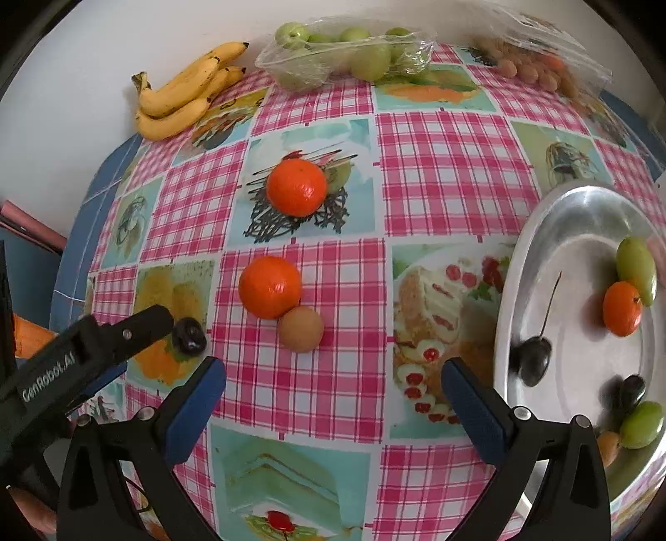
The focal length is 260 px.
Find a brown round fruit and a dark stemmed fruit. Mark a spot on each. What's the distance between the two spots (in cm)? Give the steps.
Brown round fruit: at (301, 329), depth ≈ 13.2 cm
Dark stemmed fruit: at (535, 360), depth ≈ 9.4 cm
Gap in the image plane ≈ 11.9 cm
Depth gap = 13.2 − 9.4 = 3.8 cm
Distance = √(gap in the image plane² + depth gap²) = √(11.9² + 3.8²) = 12.5 cm
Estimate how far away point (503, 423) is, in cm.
5.7
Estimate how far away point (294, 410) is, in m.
0.139
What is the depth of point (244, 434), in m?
0.141
